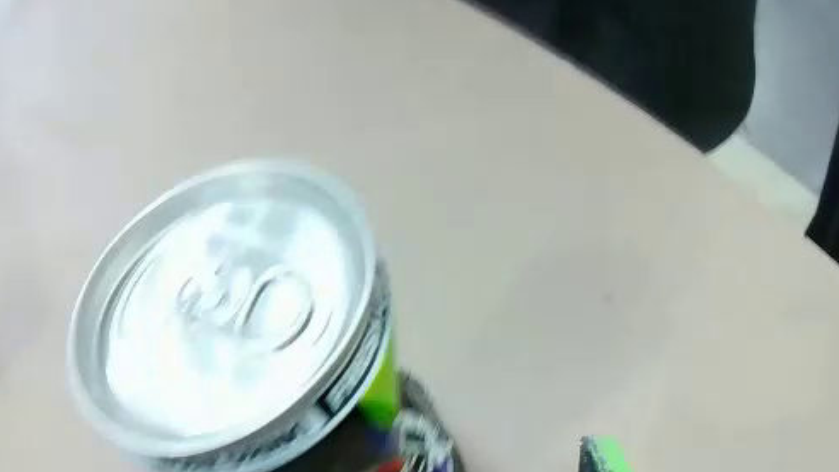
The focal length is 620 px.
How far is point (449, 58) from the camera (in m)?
0.318
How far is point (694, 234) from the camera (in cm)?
24.2
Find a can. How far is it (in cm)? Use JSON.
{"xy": [231, 356], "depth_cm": 9.1}
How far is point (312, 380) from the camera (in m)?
0.086
